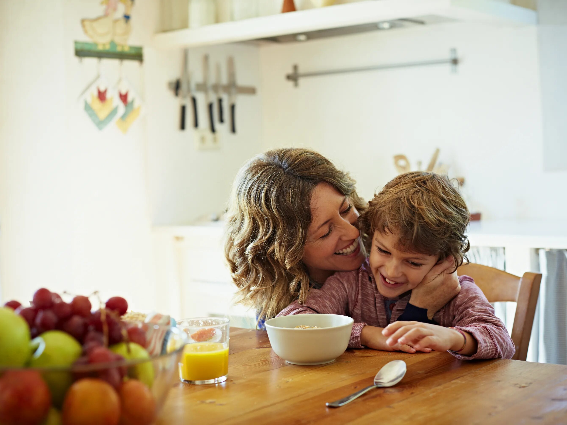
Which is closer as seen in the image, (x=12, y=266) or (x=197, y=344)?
(x=197, y=344)

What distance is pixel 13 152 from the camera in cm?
252

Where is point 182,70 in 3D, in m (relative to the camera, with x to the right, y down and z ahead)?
(-0.47, -0.66, 3.03)

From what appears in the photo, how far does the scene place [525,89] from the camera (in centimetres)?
262

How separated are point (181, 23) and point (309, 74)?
0.68 meters

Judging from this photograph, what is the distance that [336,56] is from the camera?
3163 mm

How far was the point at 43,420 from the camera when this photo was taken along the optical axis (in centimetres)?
60

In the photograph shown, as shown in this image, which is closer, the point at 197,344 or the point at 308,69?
the point at 197,344

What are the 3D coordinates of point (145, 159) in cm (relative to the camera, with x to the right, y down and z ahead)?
(-61, -24, 291)

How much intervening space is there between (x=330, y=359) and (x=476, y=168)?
6.34 feet

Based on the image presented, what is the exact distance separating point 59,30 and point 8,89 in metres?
0.31

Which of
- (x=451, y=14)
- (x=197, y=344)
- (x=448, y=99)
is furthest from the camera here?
(x=448, y=99)

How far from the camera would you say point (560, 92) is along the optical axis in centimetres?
261

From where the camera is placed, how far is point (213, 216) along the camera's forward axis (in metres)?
3.04

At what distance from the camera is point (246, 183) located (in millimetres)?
1472

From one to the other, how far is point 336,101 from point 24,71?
1.42 meters

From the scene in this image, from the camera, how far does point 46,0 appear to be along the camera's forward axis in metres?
2.56

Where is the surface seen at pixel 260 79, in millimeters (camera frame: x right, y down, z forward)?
(-122, -700, 3419)

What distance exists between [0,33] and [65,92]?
1.02 ft

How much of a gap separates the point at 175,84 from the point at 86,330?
2.40 m

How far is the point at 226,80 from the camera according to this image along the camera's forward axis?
323 centimetres

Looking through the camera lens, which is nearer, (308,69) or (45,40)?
(45,40)

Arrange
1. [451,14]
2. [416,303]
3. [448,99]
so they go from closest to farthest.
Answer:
[416,303], [451,14], [448,99]
